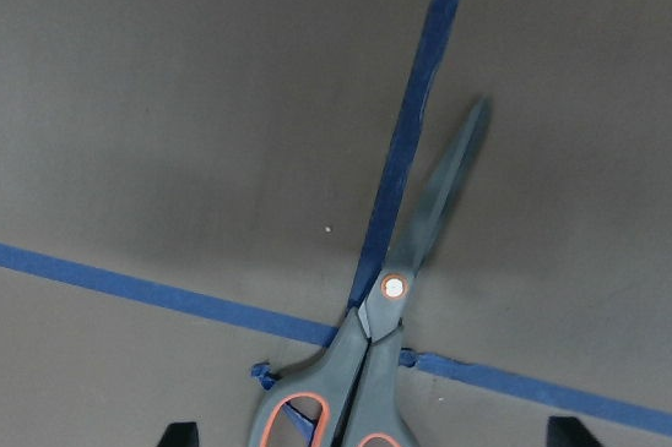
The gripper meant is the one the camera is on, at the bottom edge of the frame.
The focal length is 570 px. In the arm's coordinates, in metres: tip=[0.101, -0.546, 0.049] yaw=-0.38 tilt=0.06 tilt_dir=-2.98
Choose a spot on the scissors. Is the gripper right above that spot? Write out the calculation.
Scissors: at (350, 382)
Spot straight below the gripper: (366, 368)
Error right in the picture ≈ -0.005 m
Error up in the picture ≈ -0.005 m
Picture right, in the arm's axes = (cos(yaw), sin(yaw)) = (cos(-0.38), sin(-0.38)) = (0.929, -0.371)
Picture up, in the arm's axes = (-sin(yaw), cos(yaw)) = (0.371, 0.929)
Move = error right × picture right + error up × picture up = -0.005 × (0.929, -0.371) + (-0.005) × (0.371, 0.929) = (-0.007, -0.003) m
Goal = tip + move = (0.101, -0.546) + (-0.007, -0.003) = (0.094, -0.549) m
Distance to move = √((-0.007)² + (-0.003)²) = 0.008 m
Lined up (within 0.02 m)? 0.008 < 0.02, so yes
